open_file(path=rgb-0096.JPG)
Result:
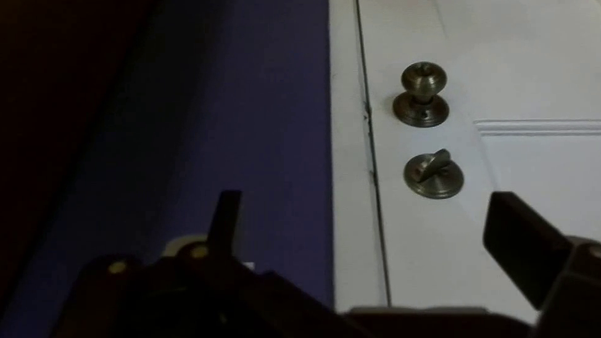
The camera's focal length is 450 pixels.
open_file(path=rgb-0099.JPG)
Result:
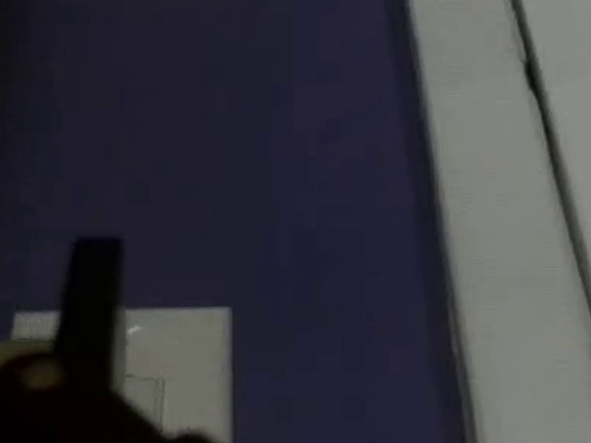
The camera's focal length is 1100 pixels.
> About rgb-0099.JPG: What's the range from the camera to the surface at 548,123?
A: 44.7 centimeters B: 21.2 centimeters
A
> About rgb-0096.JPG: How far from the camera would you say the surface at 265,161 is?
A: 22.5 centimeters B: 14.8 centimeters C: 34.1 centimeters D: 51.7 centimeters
D
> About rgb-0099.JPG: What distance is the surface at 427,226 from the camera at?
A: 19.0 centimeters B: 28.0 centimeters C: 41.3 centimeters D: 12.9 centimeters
C
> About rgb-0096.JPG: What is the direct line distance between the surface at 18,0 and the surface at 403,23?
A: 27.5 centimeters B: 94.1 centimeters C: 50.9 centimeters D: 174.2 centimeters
C
